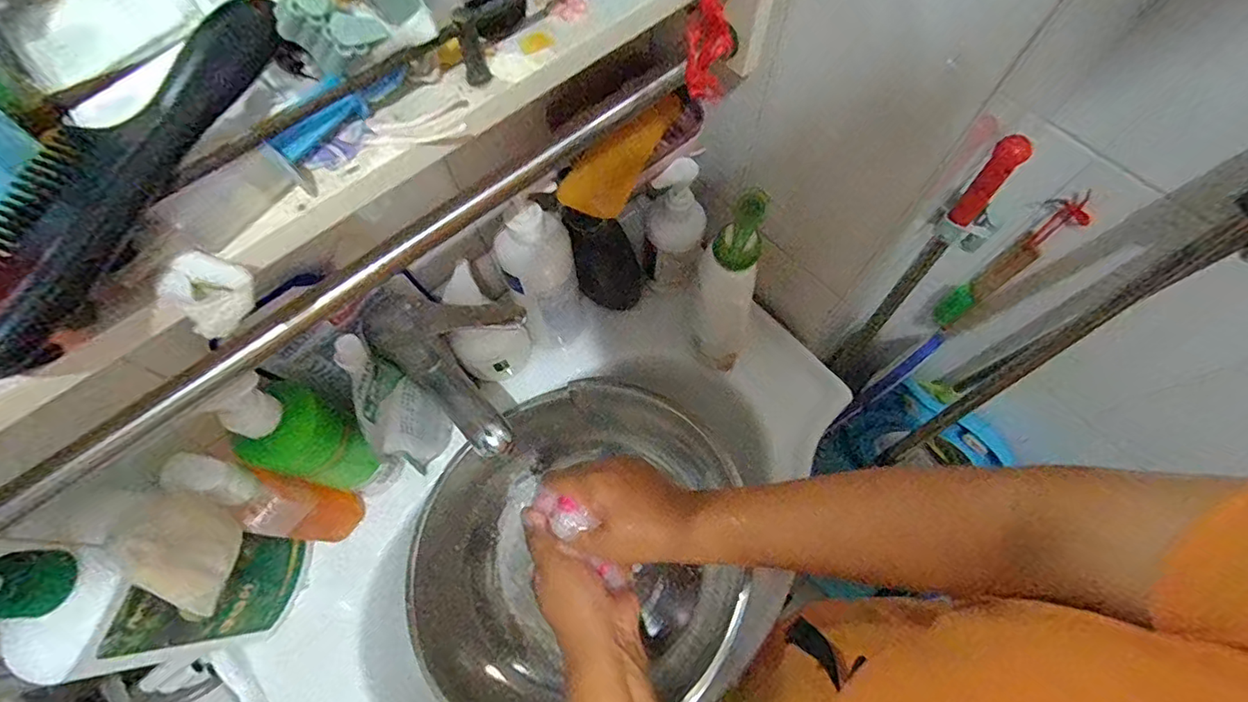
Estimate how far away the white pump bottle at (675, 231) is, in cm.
52.0
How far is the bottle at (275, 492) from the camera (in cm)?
44.3
